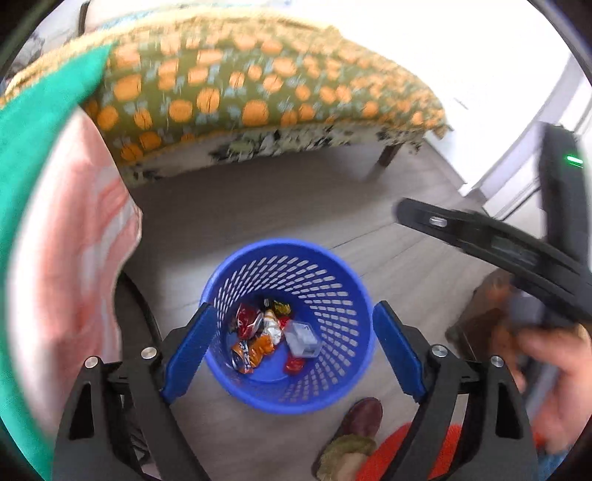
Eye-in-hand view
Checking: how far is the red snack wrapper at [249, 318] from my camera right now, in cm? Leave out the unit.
43.5

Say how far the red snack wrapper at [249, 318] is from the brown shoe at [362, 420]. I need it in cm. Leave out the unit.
35.9

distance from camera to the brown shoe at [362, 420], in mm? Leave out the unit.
396

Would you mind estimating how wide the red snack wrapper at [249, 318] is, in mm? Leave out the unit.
49

